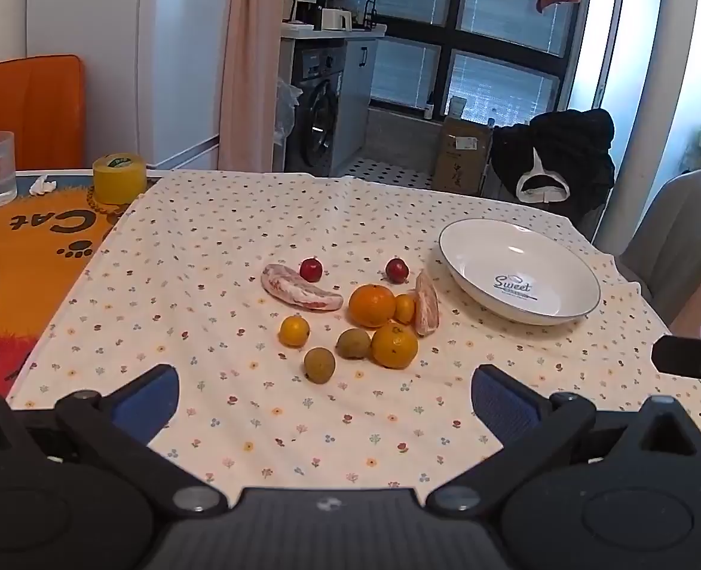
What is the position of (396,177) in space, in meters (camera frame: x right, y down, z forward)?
(0.306, -0.704, 2.862)

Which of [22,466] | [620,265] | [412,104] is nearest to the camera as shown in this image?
[22,466]

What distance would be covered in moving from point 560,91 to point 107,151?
2.697 meters

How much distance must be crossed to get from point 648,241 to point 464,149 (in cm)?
153.9

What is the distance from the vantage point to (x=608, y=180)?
125.5cm

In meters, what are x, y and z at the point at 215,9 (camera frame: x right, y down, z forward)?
(-0.378, -0.780, 1.049)

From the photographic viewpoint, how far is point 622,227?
1345 millimetres

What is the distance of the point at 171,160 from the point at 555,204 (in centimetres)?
119.1

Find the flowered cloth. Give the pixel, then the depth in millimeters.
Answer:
(225, 234), 526 millimeters

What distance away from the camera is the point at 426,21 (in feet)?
8.513

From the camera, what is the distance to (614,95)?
1.594 meters

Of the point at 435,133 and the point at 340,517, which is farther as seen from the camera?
the point at 435,133

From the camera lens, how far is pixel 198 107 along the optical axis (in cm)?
115.9

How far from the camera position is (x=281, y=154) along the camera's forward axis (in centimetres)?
177.4

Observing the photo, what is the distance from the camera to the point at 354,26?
241.1 cm

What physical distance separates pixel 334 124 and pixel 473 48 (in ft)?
3.857

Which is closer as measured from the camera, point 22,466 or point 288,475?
point 22,466

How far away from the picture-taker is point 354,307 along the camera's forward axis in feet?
1.369
